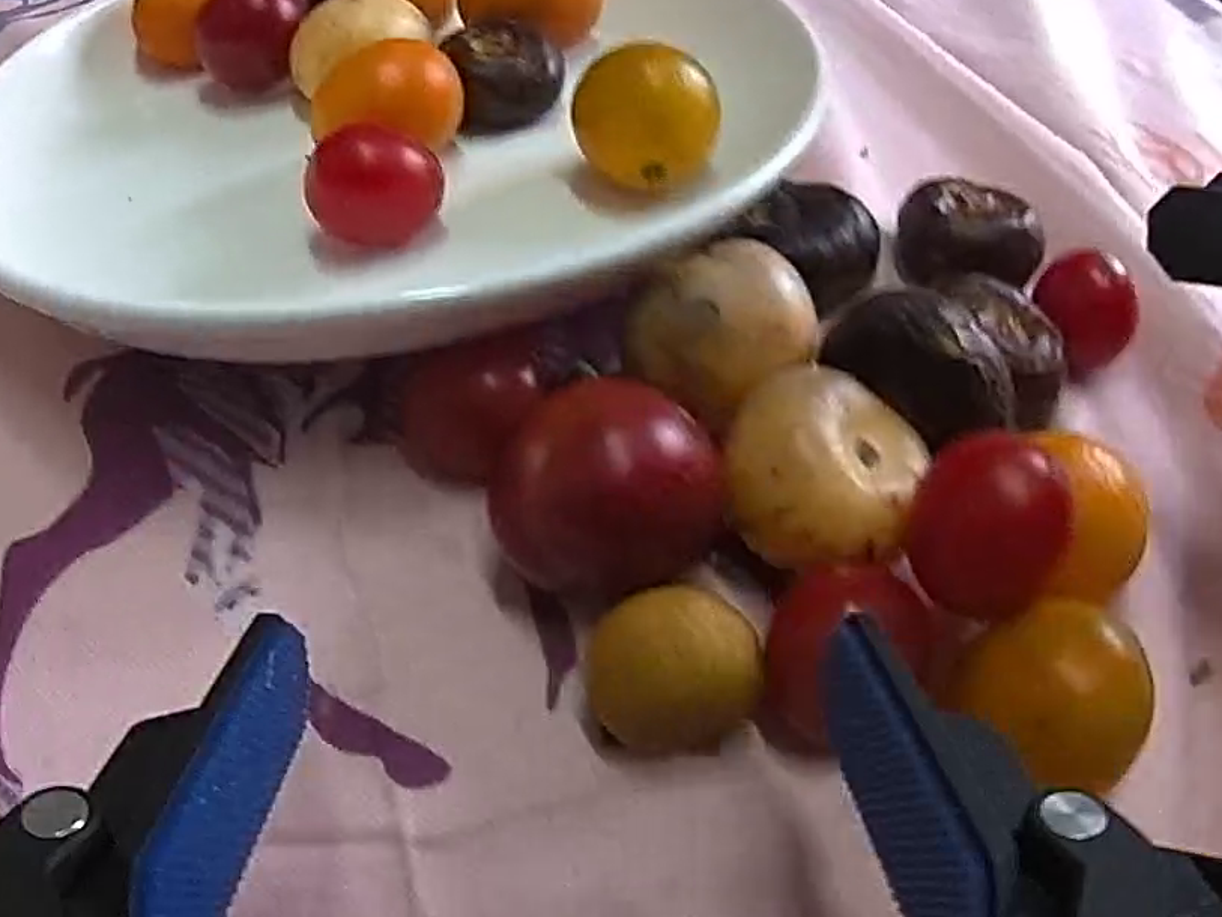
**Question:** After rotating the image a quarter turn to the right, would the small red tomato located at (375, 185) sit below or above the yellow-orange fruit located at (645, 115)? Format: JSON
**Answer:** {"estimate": "above"}

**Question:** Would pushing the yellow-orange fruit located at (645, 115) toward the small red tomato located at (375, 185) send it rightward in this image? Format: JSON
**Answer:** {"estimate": "no"}

